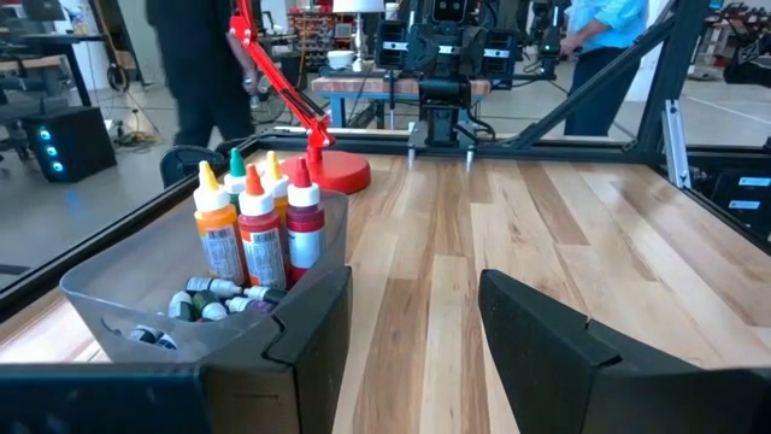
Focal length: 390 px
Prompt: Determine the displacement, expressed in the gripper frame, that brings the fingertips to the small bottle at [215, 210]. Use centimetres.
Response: left by 16.2 centimetres, down by 5.2 centimetres, forward by 22.6 centimetres

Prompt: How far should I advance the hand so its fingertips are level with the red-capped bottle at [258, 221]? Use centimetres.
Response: 21.8 centimetres

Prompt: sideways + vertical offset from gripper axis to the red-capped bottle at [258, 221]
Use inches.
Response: left by 4.8 inches, down by 2.3 inches

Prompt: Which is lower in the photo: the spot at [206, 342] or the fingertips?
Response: the spot at [206, 342]

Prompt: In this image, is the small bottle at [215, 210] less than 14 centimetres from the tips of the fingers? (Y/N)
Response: N

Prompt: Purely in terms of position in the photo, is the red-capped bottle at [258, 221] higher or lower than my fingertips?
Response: higher

